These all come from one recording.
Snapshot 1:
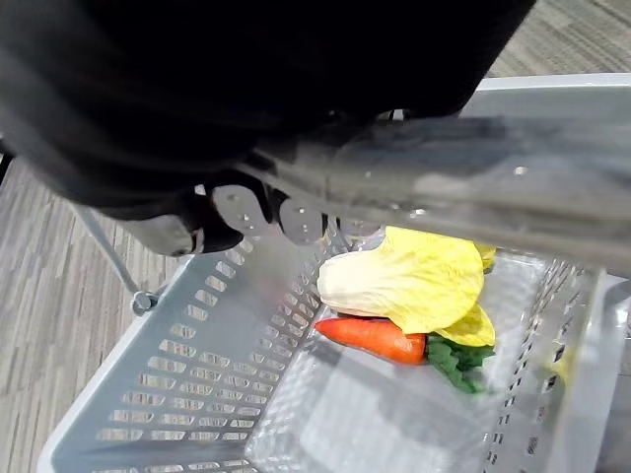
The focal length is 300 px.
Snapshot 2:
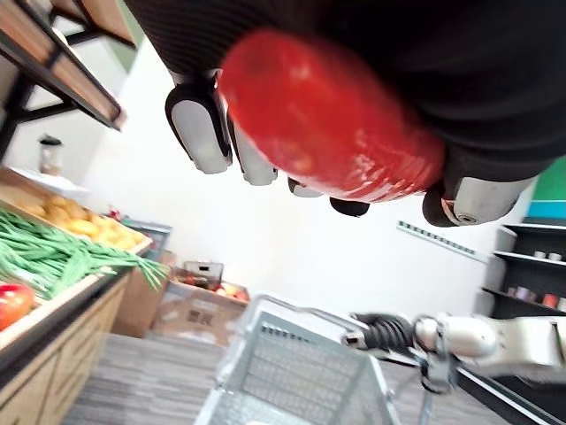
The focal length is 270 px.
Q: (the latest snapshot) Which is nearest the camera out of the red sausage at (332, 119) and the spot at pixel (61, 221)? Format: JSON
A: {"value": "red sausage at (332, 119)"}
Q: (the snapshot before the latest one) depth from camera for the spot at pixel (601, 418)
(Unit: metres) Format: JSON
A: {"value_m": 0.091}
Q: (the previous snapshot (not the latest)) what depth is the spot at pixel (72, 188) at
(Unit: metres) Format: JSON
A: {"value_m": 0.064}
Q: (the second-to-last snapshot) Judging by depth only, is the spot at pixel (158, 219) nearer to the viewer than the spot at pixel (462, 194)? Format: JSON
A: {"value": false}
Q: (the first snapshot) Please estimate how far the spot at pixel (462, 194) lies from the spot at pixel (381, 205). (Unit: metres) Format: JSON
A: {"value_m": 0.014}
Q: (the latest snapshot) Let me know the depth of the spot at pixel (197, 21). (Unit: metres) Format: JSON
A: {"value_m": 0.062}
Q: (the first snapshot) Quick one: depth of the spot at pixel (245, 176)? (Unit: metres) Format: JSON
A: {"value_m": 0.082}
